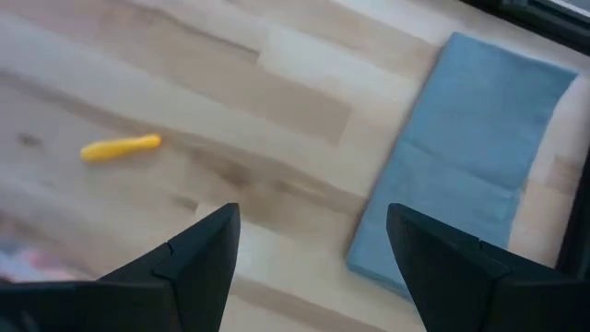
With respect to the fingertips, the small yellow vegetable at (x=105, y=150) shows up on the left side of the frame.
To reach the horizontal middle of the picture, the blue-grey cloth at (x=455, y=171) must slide left.
